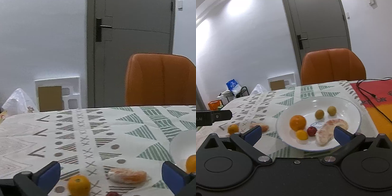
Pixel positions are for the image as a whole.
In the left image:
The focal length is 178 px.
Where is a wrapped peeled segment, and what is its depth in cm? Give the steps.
Location: (128, 176)
Edge pixels: (108, 174), (147, 178)
Size in pixels = √((147 − 108)² + (178 − 174)²) = 39 px
Physical size ≈ 7.2 cm
Distance from the camera = focal length × physical size / size in pixels = 178 × 7.2 / 39 = 32.9 cm
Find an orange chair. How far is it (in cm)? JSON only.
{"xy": [165, 82], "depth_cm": 87.3}
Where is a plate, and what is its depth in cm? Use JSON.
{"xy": [190, 138], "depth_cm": 38.9}
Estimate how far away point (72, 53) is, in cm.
159.5
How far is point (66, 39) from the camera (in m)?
1.525
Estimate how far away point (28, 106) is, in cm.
155.1
